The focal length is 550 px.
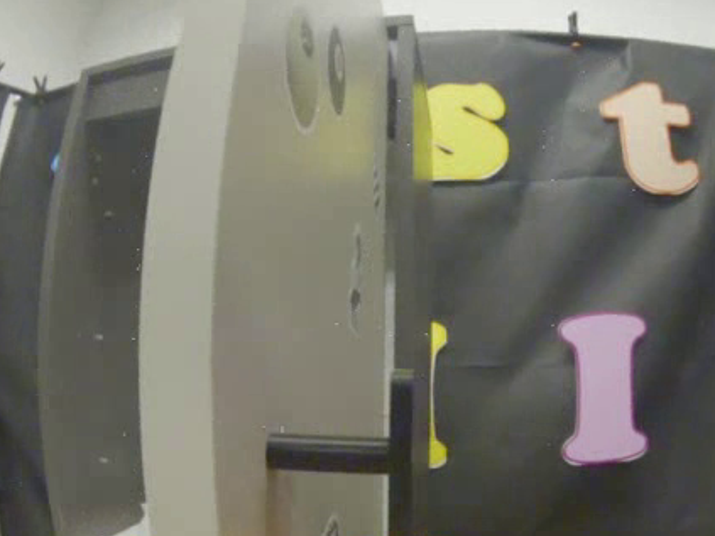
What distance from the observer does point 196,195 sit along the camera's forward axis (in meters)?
0.11

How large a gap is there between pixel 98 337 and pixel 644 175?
0.92 m

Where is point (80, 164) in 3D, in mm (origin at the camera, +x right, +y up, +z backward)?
(-314, 145, -570)

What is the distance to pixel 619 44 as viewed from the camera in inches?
38.79

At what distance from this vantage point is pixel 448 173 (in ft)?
3.29

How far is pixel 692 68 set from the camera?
916 millimetres

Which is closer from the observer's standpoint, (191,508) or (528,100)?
(191,508)

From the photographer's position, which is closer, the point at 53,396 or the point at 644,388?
the point at 53,396

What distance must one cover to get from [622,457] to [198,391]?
0.91m

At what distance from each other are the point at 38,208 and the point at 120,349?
766 mm

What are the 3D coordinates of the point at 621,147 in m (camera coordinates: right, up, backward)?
(0.475, 0.270, -0.922)

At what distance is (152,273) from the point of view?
0.11 m

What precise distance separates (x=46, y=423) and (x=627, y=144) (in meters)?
1.02

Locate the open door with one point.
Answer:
(264, 278)

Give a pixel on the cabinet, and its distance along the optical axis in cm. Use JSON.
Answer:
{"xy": [95, 396], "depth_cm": 57.1}

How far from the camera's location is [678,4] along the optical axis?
1189 mm

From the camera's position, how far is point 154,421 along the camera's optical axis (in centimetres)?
10.4

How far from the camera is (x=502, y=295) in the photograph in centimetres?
93.3

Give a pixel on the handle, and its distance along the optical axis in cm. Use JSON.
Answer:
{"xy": [342, 452], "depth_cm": 12.7}
